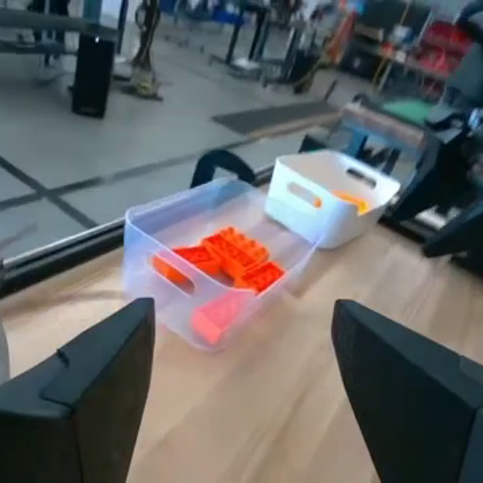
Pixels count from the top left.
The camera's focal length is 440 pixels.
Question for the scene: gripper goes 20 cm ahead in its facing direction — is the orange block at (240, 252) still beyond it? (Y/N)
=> Y
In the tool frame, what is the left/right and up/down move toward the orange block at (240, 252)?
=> 2.1 cm to the right, 12.0 cm down
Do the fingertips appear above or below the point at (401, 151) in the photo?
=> below
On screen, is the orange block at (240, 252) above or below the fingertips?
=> above
